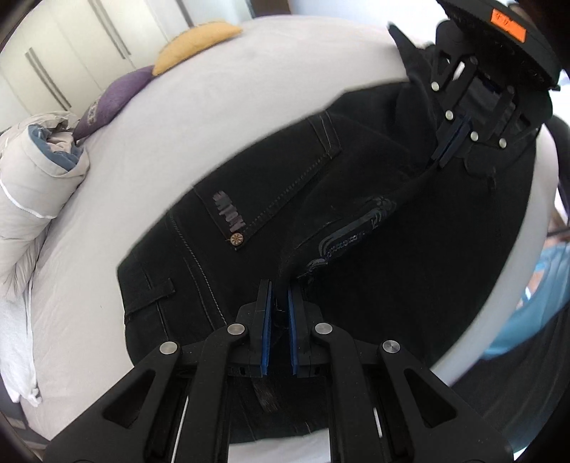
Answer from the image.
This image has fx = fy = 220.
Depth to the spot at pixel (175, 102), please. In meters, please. 0.422 meters or so.
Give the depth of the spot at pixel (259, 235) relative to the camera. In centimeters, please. Roughly 16.3 centimeters.
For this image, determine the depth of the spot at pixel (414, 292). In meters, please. 0.132 meters or so.
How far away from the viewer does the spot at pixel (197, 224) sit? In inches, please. 7.0 inches.
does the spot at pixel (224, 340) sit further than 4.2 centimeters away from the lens yes
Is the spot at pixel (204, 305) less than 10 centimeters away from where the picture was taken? no
